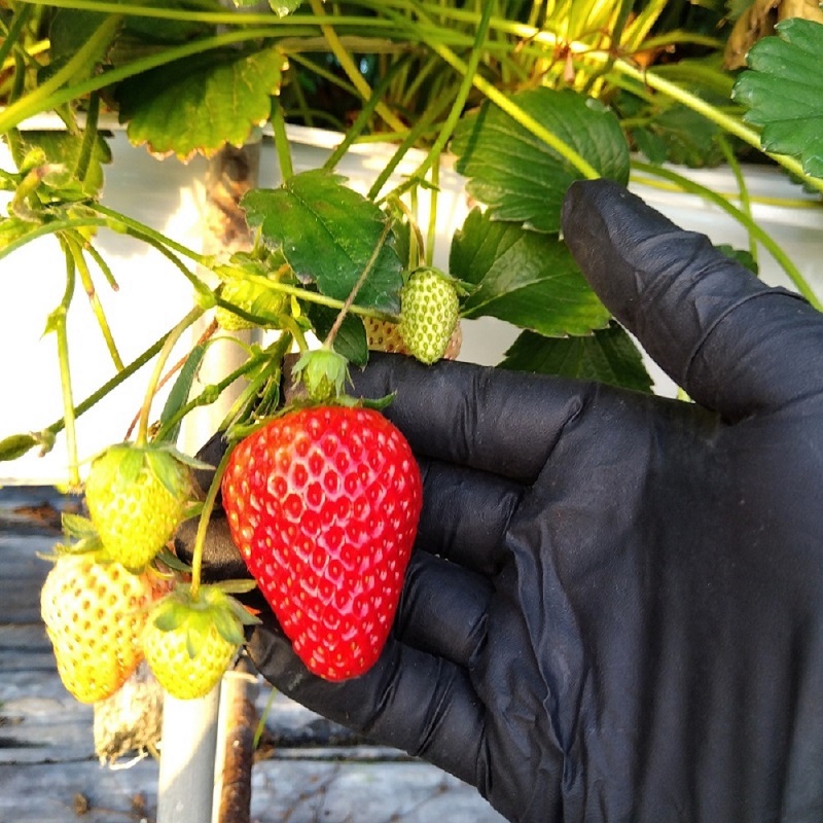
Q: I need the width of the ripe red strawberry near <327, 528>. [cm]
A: 4.3 cm
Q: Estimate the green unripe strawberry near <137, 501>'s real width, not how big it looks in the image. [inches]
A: 1.1 in
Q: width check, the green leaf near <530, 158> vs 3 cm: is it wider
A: yes
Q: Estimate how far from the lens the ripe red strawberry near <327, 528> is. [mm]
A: 281 mm
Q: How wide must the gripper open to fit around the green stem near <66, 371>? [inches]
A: 0.1 in
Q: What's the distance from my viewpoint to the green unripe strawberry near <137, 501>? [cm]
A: 26.6 cm
